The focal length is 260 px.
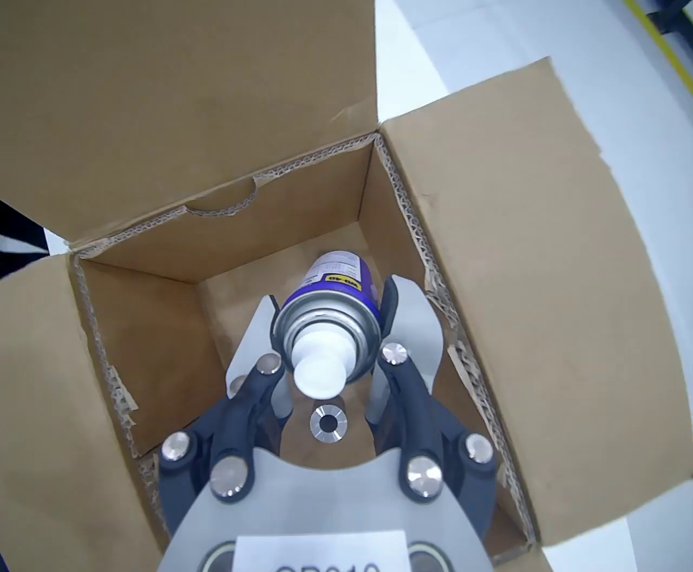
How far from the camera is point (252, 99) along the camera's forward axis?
0.14 m

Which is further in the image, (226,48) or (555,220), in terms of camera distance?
(555,220)

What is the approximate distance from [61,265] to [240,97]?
17.0cm

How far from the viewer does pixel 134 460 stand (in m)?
0.16

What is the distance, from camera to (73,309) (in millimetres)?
168

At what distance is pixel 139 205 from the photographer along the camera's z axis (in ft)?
0.56

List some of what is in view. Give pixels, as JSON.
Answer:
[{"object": "spray can", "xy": [342, 276]}]

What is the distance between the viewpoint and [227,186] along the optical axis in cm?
18.3

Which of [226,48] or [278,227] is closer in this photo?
[226,48]

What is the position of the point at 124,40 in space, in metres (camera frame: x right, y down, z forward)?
(-0.092, -0.101, 0.097)

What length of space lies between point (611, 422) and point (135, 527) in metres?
0.31

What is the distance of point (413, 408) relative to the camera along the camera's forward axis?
73 millimetres

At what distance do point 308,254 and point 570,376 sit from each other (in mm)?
272

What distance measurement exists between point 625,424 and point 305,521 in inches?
8.81

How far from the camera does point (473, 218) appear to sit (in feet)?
0.57

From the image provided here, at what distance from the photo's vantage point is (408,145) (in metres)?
0.18

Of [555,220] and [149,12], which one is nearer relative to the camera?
[149,12]

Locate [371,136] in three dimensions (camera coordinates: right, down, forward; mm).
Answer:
(20, -104, 185)
